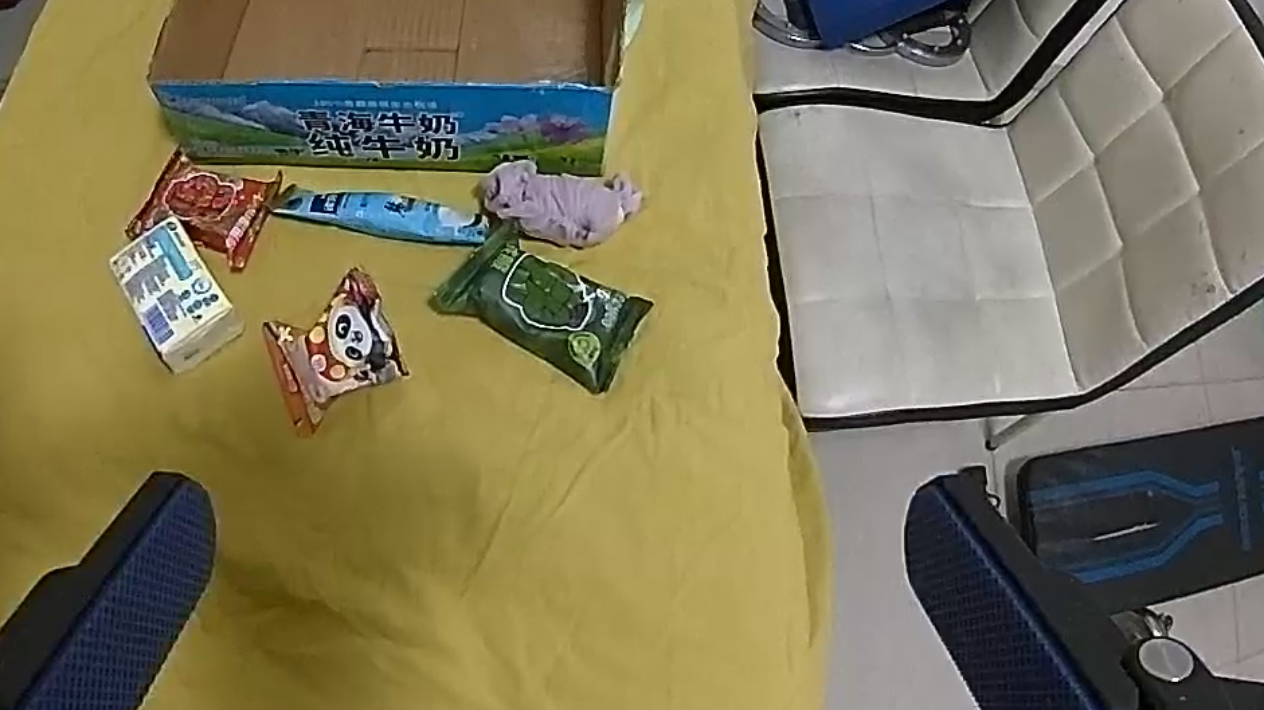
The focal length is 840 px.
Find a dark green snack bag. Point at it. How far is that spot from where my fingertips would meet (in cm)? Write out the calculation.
Where the fingertips would meet: at (571, 464), depth ~ 12.9 cm
Dark green snack bag: at (539, 303), depth ~ 52.5 cm
Forward = object depth - fingertip depth = 52.5 - 12.9 = 39.6 cm
Right of the fingertips ~ -1.7 cm
Down from the fingertips ~ 0.7 cm
Straight-line distance = sqrt(forward**2 + right**2 + down**2) = sqrt(39.6**2 + (-1.7)**2 + 0.7**2) = 39.6 cm
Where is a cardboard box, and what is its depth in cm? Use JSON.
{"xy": [360, 12], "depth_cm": 66.3}
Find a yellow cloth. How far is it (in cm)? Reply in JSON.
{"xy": [501, 576], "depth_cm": 44.5}
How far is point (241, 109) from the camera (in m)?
0.538
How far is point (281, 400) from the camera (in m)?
0.492
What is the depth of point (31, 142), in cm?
58.0
